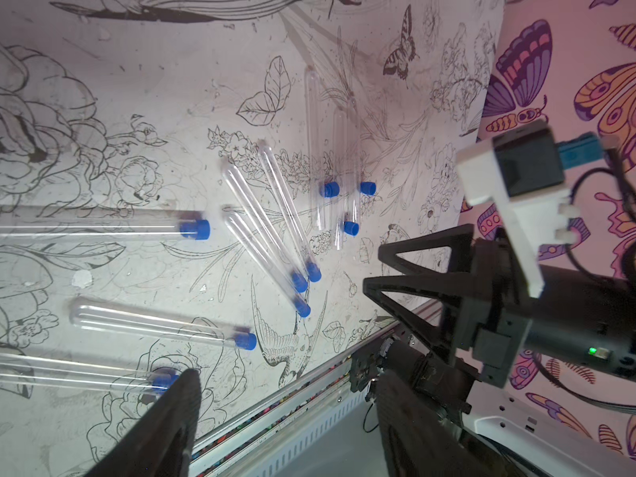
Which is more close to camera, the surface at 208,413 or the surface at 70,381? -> The surface at 70,381.
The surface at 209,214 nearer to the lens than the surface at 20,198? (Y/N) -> N.
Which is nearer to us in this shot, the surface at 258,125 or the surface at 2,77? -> The surface at 2,77.
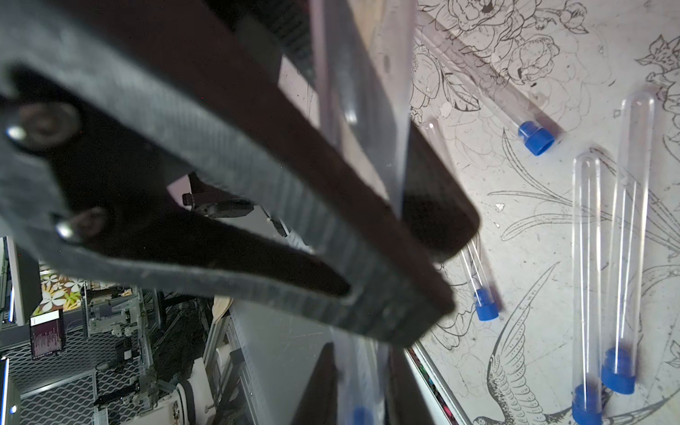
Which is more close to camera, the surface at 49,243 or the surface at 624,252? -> The surface at 49,243.
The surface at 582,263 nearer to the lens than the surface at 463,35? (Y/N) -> Y.
